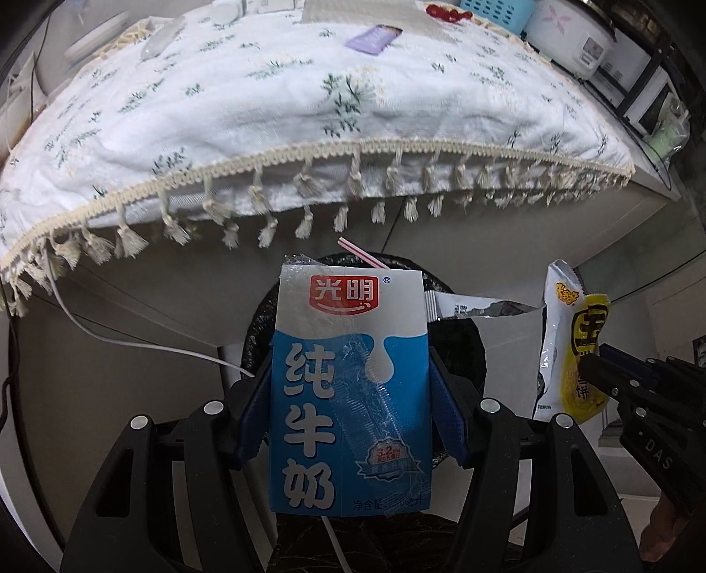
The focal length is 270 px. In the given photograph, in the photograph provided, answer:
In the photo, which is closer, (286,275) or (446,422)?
(446,422)

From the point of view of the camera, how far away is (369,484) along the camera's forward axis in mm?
80

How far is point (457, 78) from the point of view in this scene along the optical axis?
5.69 inches

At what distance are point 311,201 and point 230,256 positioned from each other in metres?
0.165

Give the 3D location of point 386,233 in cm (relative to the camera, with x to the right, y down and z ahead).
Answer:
(4.7, -7.3, 34.6)

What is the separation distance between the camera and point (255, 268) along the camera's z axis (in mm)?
347

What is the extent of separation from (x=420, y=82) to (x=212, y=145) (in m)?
0.132

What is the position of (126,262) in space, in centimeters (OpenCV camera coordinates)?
(-25.8, -3.2, 23.3)

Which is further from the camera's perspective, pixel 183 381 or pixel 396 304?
pixel 183 381

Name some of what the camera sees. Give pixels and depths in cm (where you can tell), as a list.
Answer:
- milk carton (350, 388): 9.7 cm
- red-and-white striped straw (360, 254)
- purple wrapper (373, 39)

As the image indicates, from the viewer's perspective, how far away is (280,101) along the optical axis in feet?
0.385

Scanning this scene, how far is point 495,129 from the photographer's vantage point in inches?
6.15

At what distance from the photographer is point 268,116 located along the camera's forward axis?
0.121 metres

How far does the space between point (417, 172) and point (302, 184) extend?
3.37 inches

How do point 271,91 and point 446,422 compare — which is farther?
point 271,91

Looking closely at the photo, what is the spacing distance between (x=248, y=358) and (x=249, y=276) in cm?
13.4

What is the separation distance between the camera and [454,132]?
0.155m

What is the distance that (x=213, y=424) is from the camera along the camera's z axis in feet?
0.213
